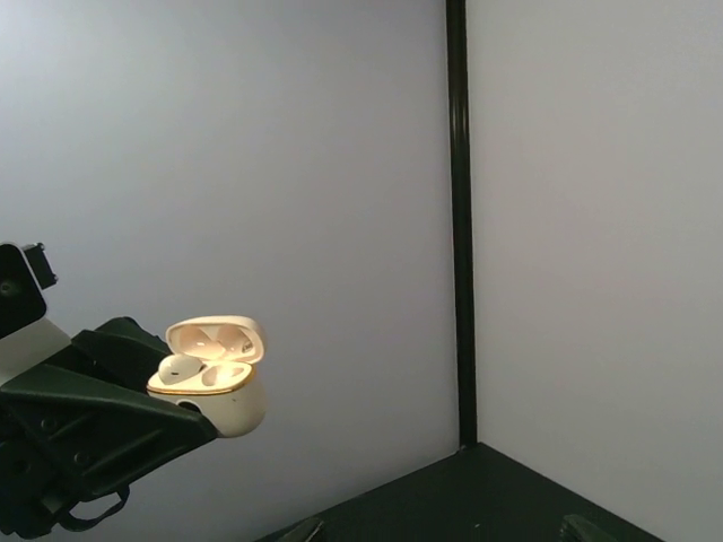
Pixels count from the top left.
Query: Should the case lid be moved right or left so that it lands in the horizontal middle of the photo?
Result: right
Query: Is the case lid small enough across to fit between gripper fingers set to 0.01 metres? Return a boolean.
Result: false
Query: Tell me the move, in the camera's own directions (left/right, up/down, forward/back), that brings the case lid at (209, 338) to where the small white earbud at (179, 367) is.
Result: left by 0.008 metres, down by 0.011 metres, back by 0.014 metres
